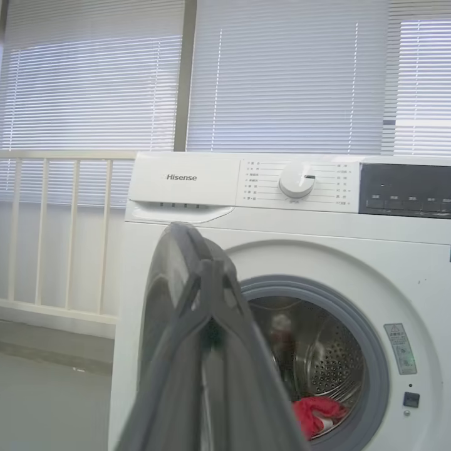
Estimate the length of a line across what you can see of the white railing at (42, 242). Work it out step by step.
Real span ≈ 72.0 cm
Edge pixels: (41, 313), (44, 151)
Apparent span = √((44 - 41)² + (313 - 151)²) = 162 px
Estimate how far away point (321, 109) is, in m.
1.188
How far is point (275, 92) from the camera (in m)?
1.228
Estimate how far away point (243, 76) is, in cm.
125.6
